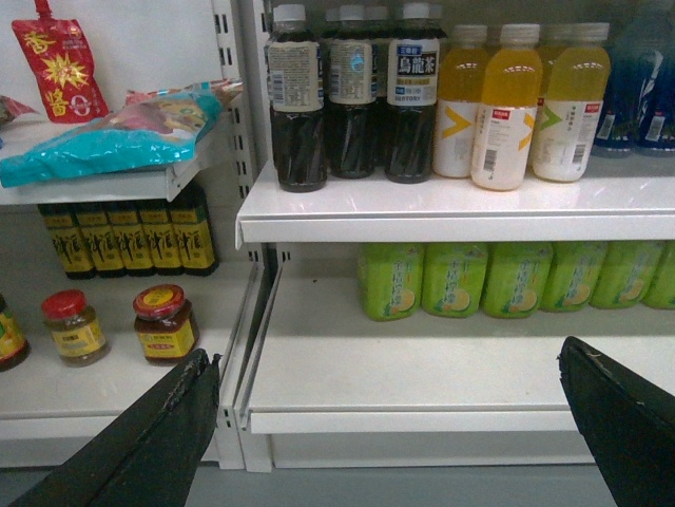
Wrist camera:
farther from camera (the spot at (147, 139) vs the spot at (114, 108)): spot at (114, 108)
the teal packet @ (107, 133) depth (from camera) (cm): 43.9
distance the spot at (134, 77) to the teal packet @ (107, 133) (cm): 35.8
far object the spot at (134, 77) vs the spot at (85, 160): spot at (134, 77)
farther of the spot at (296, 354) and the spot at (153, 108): spot at (296, 354)
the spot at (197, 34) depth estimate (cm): 70.6
